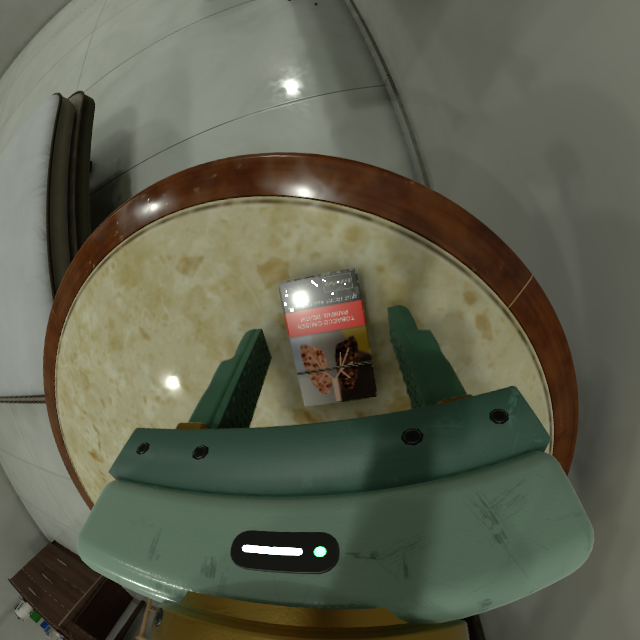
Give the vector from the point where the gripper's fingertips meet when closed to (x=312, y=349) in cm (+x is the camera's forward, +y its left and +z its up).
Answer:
(0.4, 0.8, -0.9)

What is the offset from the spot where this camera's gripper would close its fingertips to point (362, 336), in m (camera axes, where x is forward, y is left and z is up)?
(0.000, -0.019, -0.002)

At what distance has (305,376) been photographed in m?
0.160

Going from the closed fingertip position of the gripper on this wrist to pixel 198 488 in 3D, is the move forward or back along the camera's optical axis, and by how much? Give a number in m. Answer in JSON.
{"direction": "back", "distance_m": 0.101}

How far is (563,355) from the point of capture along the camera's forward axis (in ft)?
0.508

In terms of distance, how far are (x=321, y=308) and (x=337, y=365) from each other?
0.108 feet

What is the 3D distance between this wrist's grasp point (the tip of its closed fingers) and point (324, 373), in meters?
0.023

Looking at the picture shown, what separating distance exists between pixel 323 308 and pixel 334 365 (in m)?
0.032

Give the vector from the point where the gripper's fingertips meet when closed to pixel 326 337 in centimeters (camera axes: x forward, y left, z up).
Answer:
(0.2, 0.0, -0.2)

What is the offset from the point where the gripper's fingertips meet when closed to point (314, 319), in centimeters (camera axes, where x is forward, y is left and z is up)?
(0.2, 0.7, 0.8)

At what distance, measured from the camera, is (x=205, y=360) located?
184mm

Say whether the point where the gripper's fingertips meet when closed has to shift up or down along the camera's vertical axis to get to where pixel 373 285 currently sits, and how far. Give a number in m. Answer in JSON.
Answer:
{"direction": "up", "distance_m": 0.028}

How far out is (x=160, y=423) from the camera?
0.649ft

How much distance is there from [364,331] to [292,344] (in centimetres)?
4.0

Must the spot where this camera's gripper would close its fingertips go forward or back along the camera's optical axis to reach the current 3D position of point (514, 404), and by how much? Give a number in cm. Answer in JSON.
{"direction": "back", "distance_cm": 9.9}

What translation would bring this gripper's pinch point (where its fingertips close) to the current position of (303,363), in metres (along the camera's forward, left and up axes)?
(0.006, 0.013, -0.017)

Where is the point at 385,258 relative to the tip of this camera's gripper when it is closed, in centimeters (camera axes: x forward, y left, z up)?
(0.9, -3.5, 4.3)

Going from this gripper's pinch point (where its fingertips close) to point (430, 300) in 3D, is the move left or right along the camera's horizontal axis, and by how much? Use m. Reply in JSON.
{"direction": "right", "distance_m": 0.063}

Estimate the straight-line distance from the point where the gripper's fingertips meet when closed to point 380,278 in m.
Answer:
0.046

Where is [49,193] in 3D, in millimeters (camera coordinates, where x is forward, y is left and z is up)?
(358, 565, 264)
